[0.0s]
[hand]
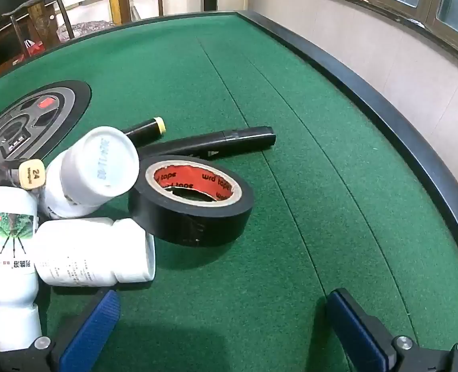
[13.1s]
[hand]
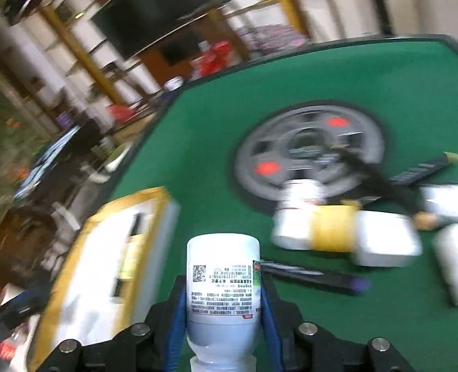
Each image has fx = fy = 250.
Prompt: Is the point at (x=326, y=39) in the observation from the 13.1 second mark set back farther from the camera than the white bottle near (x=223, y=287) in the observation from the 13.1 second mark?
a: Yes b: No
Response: a

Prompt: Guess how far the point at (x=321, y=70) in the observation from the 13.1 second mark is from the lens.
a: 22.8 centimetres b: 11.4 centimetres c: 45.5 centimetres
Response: c

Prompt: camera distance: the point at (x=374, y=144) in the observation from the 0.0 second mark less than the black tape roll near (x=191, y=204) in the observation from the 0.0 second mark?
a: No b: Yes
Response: a

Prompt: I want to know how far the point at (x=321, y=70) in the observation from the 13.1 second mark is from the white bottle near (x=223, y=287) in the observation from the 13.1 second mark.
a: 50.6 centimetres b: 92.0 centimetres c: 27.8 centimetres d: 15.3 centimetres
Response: a

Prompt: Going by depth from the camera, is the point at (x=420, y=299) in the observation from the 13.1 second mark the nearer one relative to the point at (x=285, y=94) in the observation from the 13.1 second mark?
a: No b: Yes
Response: b

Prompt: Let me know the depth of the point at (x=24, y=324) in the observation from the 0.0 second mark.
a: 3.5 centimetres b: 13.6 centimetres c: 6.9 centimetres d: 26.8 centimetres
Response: c

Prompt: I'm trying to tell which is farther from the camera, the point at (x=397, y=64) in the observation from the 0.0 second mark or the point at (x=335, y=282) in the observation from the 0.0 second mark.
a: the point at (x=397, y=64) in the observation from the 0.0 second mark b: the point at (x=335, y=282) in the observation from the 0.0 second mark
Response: a

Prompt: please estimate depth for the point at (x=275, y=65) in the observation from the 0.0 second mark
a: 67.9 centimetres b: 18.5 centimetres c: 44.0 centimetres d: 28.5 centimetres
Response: d

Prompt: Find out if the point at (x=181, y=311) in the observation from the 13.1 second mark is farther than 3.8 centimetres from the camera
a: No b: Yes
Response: b

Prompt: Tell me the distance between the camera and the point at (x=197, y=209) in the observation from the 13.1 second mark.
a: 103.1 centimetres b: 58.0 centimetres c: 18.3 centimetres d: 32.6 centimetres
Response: d

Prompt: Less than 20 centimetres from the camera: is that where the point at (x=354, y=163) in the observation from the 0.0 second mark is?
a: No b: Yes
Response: b

